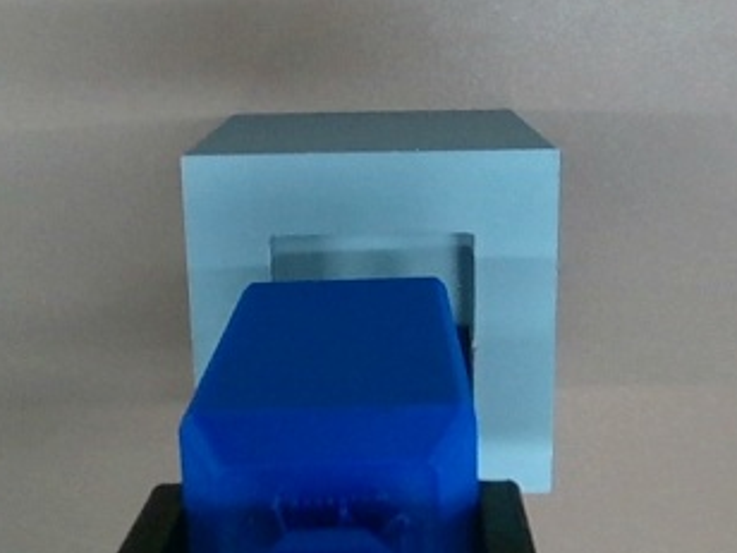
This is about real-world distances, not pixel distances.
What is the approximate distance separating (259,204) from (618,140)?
0.437 ft

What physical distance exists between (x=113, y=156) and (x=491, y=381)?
5.74 inches

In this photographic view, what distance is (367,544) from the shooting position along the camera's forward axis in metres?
0.135

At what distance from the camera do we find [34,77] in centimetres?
29.2

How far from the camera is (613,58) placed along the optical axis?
28.8cm

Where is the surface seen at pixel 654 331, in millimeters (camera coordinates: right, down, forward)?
(98, 18, 314)

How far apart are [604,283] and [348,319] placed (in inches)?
5.84

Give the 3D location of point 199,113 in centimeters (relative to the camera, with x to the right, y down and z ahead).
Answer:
(-5.4, -5.3, 29.5)

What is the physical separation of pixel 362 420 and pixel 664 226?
7.50 inches

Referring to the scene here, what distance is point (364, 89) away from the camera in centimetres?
29.2

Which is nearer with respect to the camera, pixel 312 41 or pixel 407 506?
pixel 407 506

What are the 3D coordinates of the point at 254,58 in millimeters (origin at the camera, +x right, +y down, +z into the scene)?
(-36, -69, 289)

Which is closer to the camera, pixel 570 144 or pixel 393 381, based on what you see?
pixel 393 381

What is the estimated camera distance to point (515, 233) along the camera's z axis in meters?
0.224

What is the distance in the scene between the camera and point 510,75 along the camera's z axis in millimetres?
290

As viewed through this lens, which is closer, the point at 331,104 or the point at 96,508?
the point at 331,104

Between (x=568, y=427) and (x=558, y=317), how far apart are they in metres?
0.040

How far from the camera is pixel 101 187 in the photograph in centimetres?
30.2

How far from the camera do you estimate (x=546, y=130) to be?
0.967 ft

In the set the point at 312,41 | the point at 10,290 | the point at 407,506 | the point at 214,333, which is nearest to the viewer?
the point at 407,506

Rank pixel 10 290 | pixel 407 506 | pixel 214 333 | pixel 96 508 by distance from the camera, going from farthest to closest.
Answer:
pixel 96 508 > pixel 10 290 > pixel 214 333 > pixel 407 506

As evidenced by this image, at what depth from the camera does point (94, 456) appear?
12.95 inches

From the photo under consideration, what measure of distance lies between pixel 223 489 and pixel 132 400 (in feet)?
0.632
